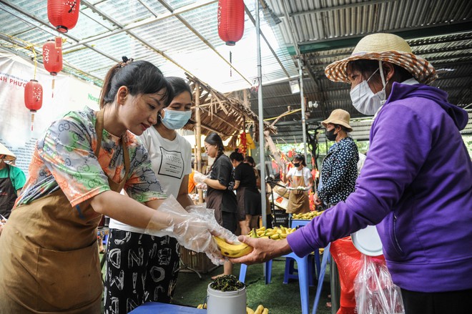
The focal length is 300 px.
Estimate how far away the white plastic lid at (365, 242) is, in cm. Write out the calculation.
Edge pixels: (367, 226), (378, 256)
Physical size ≈ 22.2 cm
Size in pixels = √((378 - 367)² + (256 - 226)²) = 32 px
Depth = focal length × physical size / size in pixels = 300 × 22.2 / 32 = 208.1 cm
